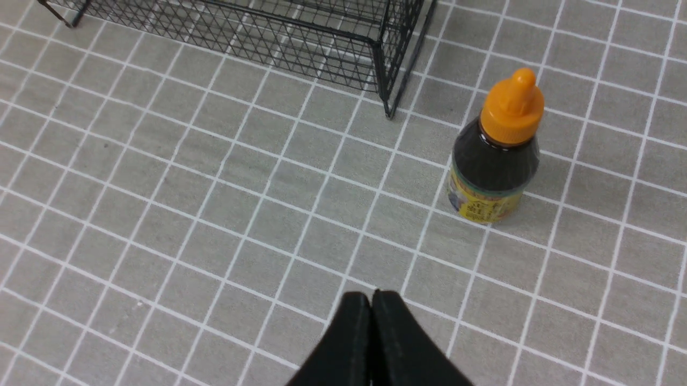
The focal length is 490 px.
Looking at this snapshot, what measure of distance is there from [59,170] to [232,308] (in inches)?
8.85

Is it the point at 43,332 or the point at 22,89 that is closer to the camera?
the point at 43,332

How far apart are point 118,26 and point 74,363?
0.338 m

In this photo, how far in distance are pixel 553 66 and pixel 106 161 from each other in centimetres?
43.3

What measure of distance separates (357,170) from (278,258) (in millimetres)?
106

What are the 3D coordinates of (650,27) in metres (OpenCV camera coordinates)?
(0.284, -0.159, 0.454)

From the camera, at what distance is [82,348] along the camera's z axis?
1.397 ft

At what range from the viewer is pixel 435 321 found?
396 mm

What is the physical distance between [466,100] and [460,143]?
0.452 feet

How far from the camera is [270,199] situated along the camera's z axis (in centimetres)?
44.1

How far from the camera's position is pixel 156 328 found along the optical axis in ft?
1.385

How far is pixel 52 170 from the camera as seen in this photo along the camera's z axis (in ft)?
1.558

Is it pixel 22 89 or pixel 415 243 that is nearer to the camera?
pixel 415 243

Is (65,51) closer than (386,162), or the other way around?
(386,162)

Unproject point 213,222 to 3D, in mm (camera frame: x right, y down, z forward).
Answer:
(-120, 23, 442)

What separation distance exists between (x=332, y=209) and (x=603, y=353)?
24.4 centimetres

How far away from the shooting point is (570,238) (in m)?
0.403

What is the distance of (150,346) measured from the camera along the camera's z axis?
419mm

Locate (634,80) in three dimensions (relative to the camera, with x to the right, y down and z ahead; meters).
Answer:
(0.260, -0.105, 0.440)

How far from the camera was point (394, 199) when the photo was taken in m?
0.428

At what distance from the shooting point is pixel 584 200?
411 mm
